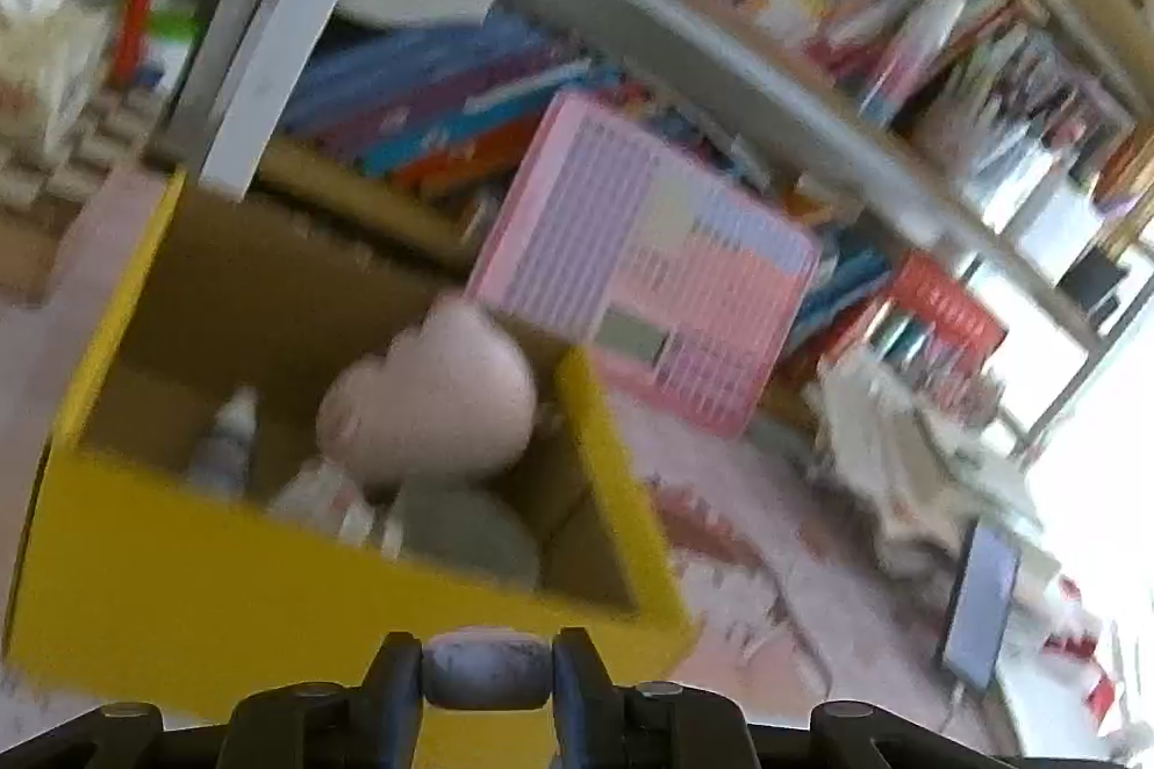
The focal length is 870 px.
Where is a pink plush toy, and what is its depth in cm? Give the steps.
Position in the image: (449, 402)
Edges: (351, 476), (518, 347)
Size in the image = √((518 - 351)² + (476 - 347)²) = 211 px
Real size ≈ 10.4 cm
Depth = focal length × real size / size in the image = 870 × 10.4 / 211 = 42.9 cm
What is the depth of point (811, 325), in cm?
90.1
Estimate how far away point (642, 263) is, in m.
0.748
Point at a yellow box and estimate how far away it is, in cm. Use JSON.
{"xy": [158, 591], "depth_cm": 26.2}
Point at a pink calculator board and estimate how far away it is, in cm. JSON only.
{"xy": [617, 245], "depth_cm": 73.5}
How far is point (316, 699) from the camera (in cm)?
9.8
